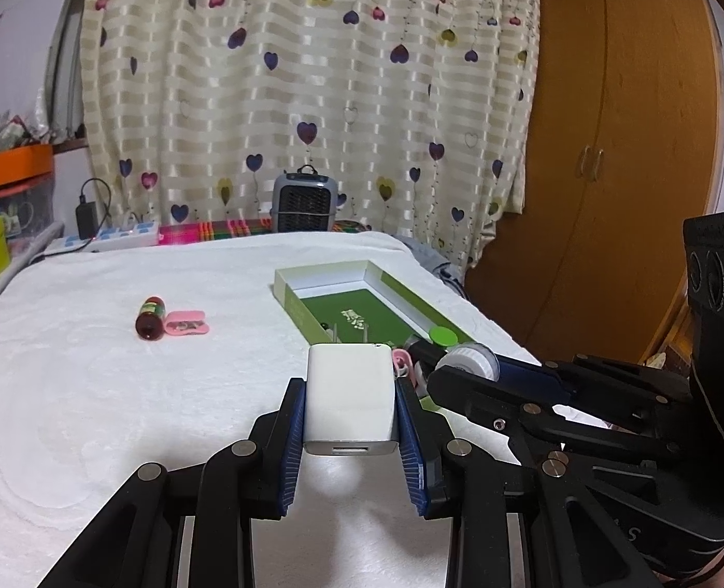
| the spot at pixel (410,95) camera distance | 76.9 centimeters |
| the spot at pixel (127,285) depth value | 34.9 centimeters |
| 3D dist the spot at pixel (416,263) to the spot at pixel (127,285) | 48.2 centimeters |
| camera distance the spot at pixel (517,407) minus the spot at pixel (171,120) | -45.5 centimeters |
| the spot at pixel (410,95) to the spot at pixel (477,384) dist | 89.2 centimeters |
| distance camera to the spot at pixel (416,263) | 58.2 centimeters |
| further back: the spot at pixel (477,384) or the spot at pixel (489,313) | the spot at pixel (489,313) |
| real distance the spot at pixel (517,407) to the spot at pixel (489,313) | 116.7 centimeters |
